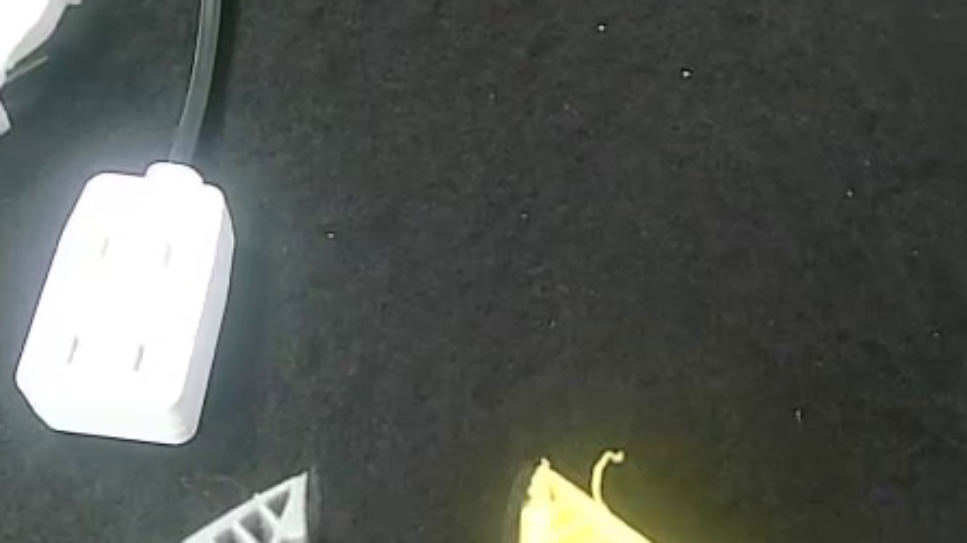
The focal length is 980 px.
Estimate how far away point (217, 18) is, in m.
0.22
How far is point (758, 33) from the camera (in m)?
0.23
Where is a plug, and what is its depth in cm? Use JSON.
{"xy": [117, 358], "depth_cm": 17.3}
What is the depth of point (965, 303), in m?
0.21
